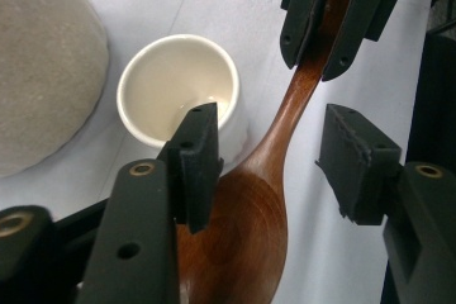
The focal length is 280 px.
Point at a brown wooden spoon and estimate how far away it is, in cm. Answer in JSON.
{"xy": [232, 256], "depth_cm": 9.7}
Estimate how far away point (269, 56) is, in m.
0.218
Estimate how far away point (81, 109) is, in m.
0.185
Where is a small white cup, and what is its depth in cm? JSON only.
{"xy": [180, 76], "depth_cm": 17.2}
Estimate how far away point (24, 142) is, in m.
0.163
